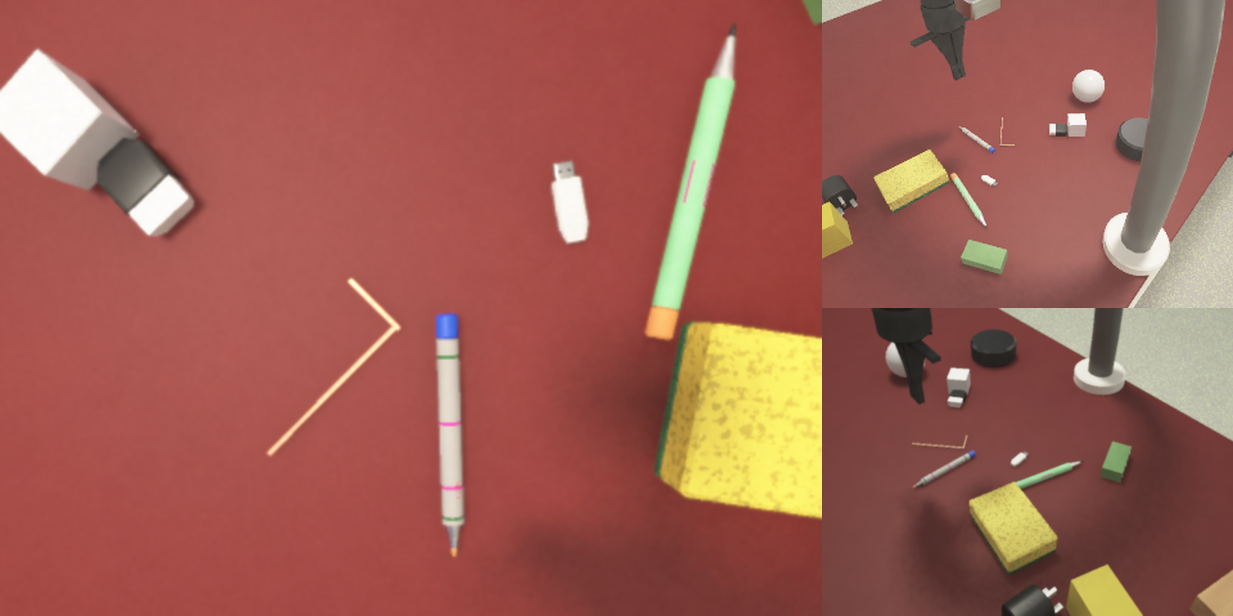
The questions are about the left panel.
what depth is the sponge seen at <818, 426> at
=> Roughly 22.9 centimeters.
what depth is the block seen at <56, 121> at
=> Roughly 23.3 centimeters.
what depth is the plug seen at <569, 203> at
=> Roughly 25.4 centimeters.
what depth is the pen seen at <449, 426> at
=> Roughly 25.3 centimeters.
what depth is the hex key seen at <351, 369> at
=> Roughly 26.0 centimeters.
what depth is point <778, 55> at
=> Roughly 26.0 centimeters.
